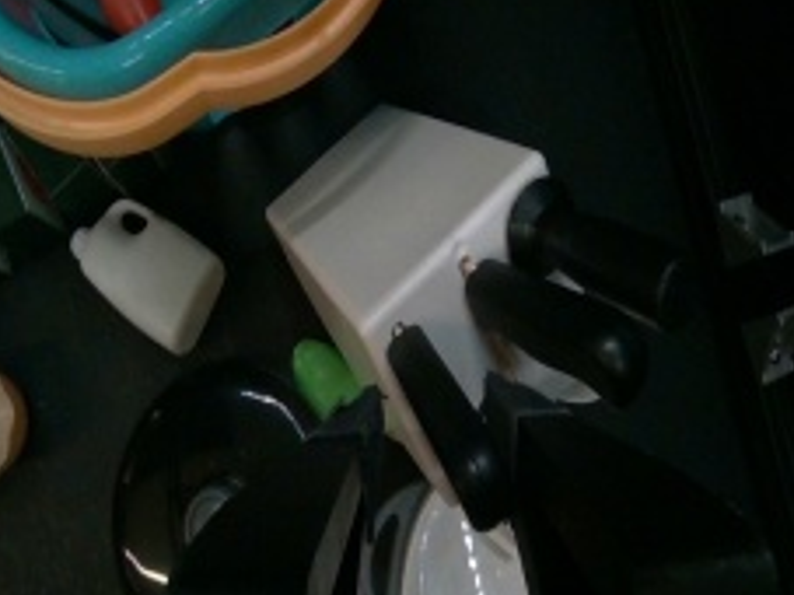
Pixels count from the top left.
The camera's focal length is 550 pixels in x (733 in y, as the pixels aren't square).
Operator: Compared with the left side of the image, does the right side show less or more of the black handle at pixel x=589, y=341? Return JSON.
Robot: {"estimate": "more"}
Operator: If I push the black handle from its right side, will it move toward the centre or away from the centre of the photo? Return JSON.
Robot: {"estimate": "toward the centre"}
